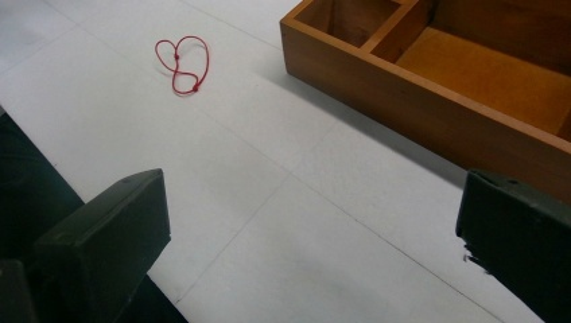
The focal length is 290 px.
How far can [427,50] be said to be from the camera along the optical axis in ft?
0.80

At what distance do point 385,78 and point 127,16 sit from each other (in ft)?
0.96

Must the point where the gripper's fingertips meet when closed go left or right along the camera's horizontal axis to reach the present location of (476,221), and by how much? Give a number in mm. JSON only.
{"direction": "right", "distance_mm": 46}

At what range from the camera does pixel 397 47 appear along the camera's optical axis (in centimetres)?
22.3

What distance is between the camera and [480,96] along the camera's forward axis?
0.22 meters

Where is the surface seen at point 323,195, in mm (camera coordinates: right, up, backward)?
(26, -23, -195)

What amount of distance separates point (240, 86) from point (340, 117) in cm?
8.9

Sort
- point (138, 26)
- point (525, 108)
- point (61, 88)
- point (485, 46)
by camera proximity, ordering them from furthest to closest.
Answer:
1. point (138, 26)
2. point (61, 88)
3. point (485, 46)
4. point (525, 108)

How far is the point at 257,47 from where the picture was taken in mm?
271

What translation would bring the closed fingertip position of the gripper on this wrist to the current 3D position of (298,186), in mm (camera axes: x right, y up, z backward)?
(0, -11, -88)

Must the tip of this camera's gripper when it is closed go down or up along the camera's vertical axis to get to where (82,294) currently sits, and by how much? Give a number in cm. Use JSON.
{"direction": "down", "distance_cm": 1.9}

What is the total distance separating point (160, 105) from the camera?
0.818 ft

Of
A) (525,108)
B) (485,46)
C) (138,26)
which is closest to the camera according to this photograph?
(525,108)

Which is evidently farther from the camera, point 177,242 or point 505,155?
point 177,242

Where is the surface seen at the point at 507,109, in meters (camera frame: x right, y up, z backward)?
(0.161, 0.037, -0.210)

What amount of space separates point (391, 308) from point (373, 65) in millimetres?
141

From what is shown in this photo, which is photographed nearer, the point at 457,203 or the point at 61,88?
the point at 457,203

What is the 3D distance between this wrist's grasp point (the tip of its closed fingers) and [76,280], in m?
0.08

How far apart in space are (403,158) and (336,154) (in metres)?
0.05

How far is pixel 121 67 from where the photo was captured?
278mm

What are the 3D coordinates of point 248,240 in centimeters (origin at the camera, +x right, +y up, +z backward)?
(-2.3, -5.0, -18.5)

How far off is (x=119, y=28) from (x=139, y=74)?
8.2 centimetres

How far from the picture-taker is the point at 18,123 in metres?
0.26

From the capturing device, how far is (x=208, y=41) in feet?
0.93

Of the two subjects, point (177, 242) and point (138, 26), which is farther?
point (138, 26)

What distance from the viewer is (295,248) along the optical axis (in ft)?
0.59

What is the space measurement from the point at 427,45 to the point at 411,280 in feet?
0.63
